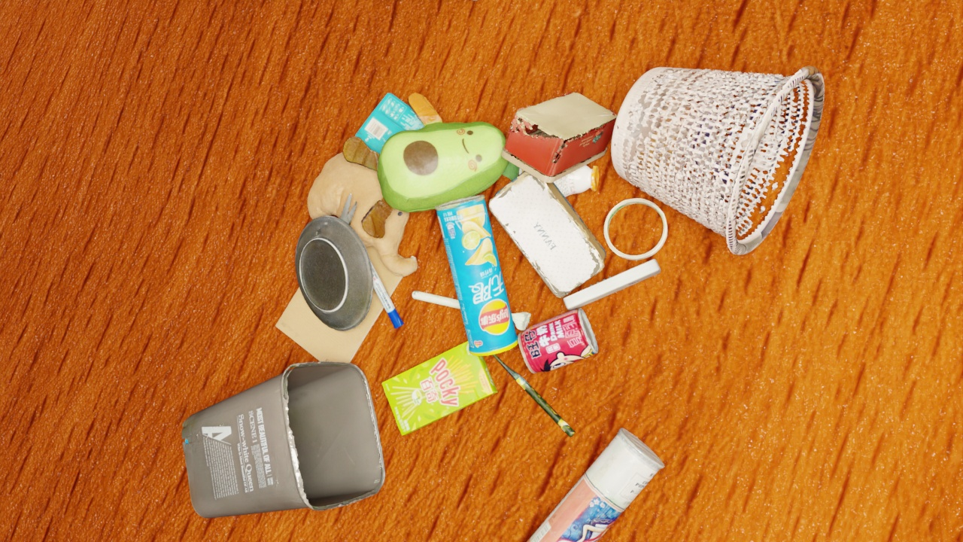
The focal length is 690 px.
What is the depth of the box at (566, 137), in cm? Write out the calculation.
Edges: (516, 112), (599, 157)
Actual size across the view: about 12.7 cm
Size in the image = sqrt((599 - 516)^2 + (157 - 112)^2) = 94 px
Distance from the camera = focal length * actual size / size in the image = 690 * 12.7 / 94 = 93.2 cm
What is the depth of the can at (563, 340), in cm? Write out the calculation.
Edges: (522, 356), (591, 329)
Actual size across the view: about 10.2 cm
Size in the image = sqrt((591 - 522)^2 + (356 - 329)^2) = 74 px
Distance from the camera = focal length * actual size / size in the image = 690 * 10.2 / 74 = 95.1 cm
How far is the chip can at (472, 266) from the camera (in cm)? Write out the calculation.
Edges: (458, 200), (494, 354)
Actual size across the view: about 21.7 cm
Size in the image = sqrt((494 - 458)^2 + (354 - 200)^2) = 158 px
Distance from the camera = focal length * actual size / size in the image = 690 * 21.7 / 158 = 94.8 cm
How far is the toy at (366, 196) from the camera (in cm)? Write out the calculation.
Edges: (308, 193), (417, 268)
Actual size across the view: about 20.3 cm
Size in the image = sqrt((417 - 308)^2 + (268 - 193)^2) = 132 px
Distance from the camera = focal length * actual size / size in the image = 690 * 20.3 / 132 = 106.1 cm
